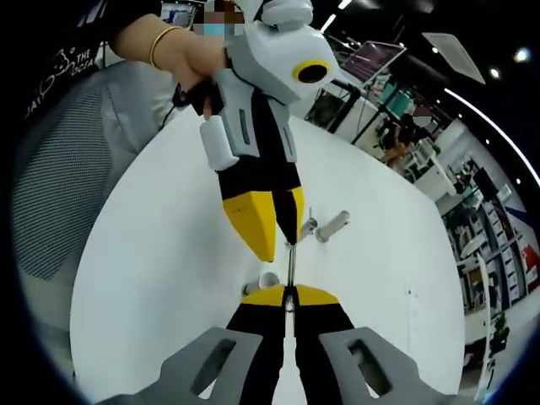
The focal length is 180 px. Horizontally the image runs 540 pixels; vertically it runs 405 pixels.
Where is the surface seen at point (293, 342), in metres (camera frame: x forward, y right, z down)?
(0.171, 0.015, 0.168)

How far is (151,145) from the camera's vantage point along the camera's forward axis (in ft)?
0.801

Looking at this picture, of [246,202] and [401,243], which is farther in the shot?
[401,243]

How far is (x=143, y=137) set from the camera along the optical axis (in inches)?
9.77

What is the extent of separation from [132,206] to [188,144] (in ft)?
0.500

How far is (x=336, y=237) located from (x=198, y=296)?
232 millimetres

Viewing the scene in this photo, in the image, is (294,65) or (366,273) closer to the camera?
(294,65)

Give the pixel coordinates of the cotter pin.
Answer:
(291, 267)

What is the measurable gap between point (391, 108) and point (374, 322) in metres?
1.801

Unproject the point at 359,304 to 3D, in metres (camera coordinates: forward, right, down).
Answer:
(0.236, 0.126, 0.158)

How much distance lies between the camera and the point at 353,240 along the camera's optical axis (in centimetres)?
30.7

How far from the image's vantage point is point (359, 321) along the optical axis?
21.8cm

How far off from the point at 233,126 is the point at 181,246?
6.46 inches

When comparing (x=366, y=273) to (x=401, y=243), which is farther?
(x=401, y=243)

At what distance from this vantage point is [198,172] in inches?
10.11

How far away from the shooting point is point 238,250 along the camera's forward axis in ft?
0.713

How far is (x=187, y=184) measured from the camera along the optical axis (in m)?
0.238

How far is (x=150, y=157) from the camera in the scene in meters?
0.232
